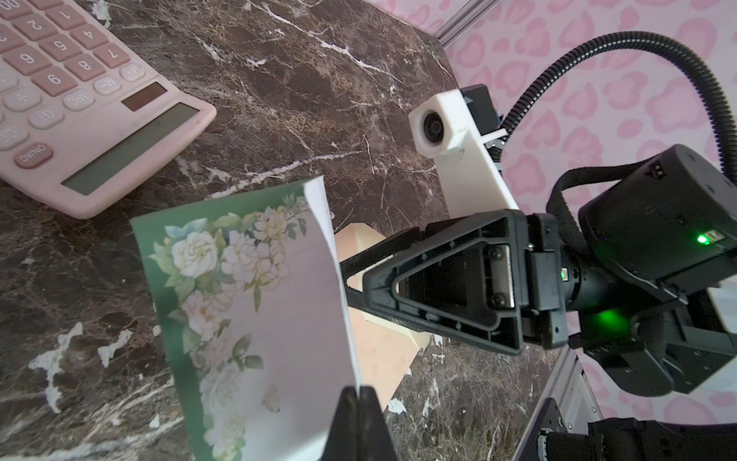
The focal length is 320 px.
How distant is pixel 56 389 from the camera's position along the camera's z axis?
169 mm

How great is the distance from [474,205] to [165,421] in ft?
0.773

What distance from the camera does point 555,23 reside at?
2.175 feet

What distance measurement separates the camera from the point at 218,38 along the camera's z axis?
31.2 cm

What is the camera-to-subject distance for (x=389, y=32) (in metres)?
0.584

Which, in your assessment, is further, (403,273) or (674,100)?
(674,100)

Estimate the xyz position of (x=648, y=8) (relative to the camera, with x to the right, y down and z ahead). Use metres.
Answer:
(0.497, -0.370, 0.578)

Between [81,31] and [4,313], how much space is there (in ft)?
0.584

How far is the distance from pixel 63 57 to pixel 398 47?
0.515m

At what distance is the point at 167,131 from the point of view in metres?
0.213

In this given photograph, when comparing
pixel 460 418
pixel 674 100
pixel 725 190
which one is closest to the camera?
pixel 725 190

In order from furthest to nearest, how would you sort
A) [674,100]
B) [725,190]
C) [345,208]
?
[674,100]
[345,208]
[725,190]

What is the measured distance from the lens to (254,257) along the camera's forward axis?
11.4 cm

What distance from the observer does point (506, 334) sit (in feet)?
0.529

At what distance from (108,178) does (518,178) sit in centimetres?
77.2

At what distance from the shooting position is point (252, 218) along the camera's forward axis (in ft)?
0.373

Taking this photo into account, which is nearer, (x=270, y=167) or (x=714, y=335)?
(x=714, y=335)

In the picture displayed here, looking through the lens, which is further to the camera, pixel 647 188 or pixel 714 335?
pixel 714 335

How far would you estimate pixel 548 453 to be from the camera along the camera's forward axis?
473 mm

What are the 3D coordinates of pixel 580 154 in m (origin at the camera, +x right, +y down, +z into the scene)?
(0.441, -0.149, 0.679)

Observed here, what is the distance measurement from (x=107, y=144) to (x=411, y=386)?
34.0 centimetres

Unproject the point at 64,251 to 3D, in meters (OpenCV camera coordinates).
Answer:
(-0.186, 0.012, 0.187)

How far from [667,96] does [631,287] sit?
569mm
